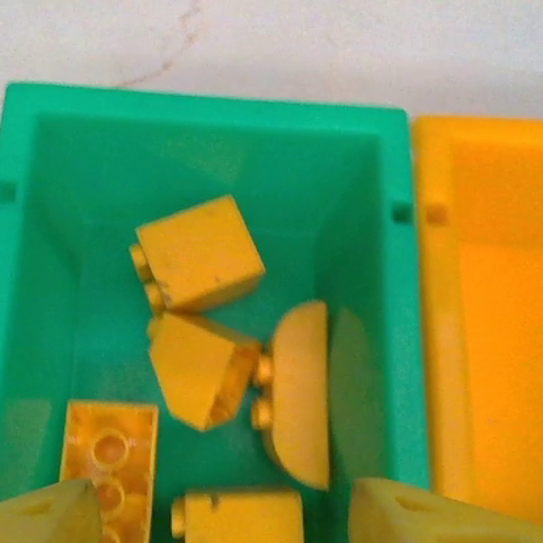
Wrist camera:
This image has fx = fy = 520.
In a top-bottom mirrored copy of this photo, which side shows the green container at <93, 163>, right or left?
Left
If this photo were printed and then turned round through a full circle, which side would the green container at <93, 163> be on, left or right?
Left
